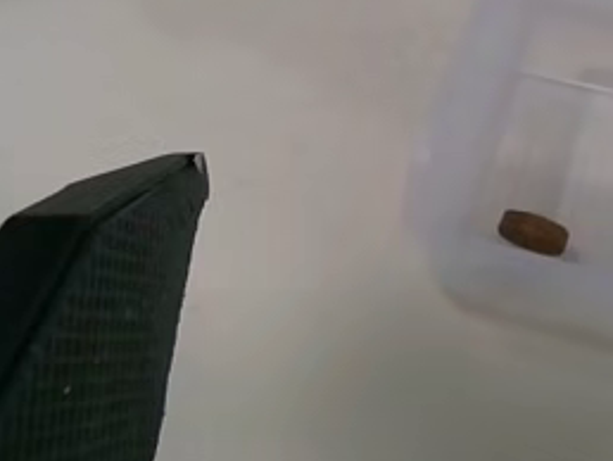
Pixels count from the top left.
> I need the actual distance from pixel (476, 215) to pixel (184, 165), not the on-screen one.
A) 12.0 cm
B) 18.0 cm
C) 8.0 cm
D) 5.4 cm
B)
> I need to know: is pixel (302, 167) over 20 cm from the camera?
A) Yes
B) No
A)
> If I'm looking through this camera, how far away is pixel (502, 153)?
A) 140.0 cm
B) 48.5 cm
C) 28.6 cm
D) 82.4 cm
C)
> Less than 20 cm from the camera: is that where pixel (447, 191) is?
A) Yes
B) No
B)
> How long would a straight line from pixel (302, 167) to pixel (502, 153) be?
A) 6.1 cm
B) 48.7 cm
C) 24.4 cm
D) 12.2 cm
A)
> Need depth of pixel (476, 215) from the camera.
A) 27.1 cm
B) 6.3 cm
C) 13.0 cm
A)
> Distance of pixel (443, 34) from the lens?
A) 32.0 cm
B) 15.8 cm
A)
